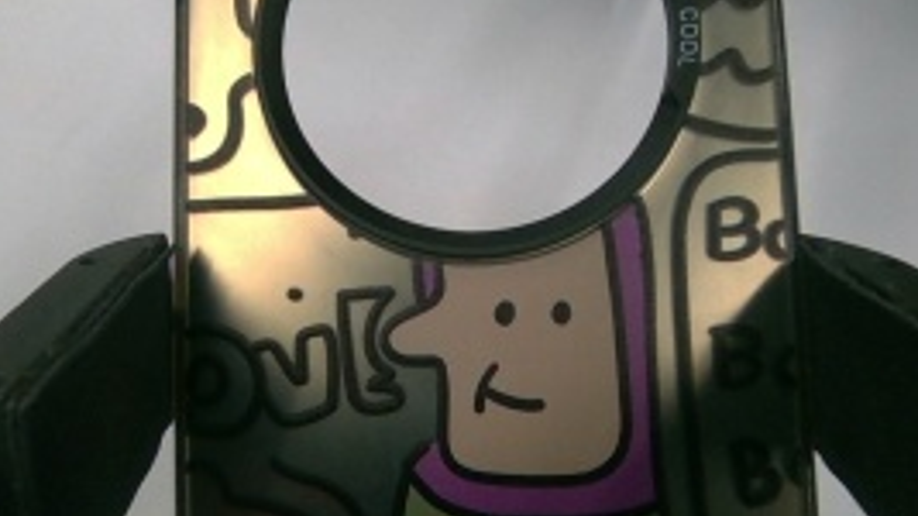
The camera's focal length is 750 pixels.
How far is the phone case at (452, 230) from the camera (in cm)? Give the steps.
Real span ~ 6.8 cm
Endpoints: (180, 230), (792, 230)
Span in pixels = 792 - 180 = 612 px
Depth = focal length * real span / span in pixels = 750 * 6.8 / 612 = 8.3 cm
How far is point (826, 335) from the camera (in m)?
0.08
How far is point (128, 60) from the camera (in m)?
0.28
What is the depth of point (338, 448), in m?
0.08
